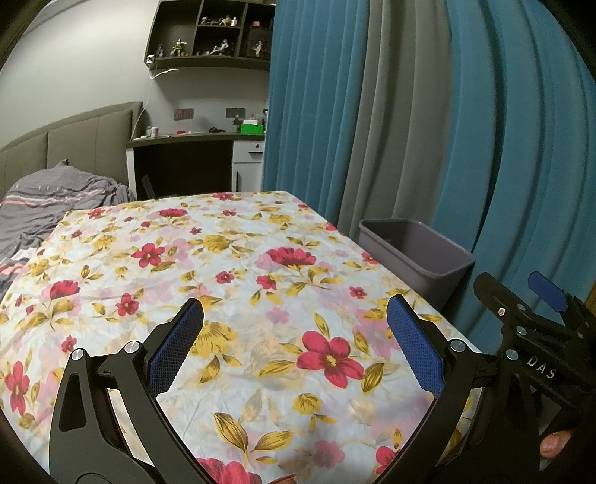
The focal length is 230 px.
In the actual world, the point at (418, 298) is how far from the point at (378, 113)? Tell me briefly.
19.4 inches or so.
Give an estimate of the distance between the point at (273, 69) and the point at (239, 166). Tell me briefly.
approx 27.6 inches
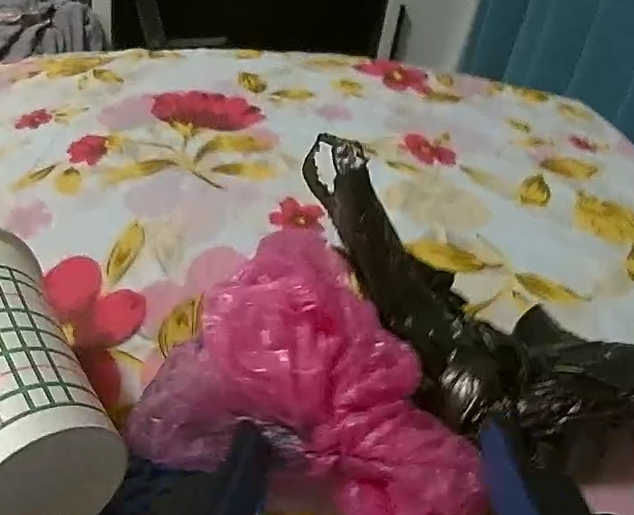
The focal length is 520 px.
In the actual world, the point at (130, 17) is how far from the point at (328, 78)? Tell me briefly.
42.3 inches or so.
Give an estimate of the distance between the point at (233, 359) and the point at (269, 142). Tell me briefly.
approx 9.0 inches
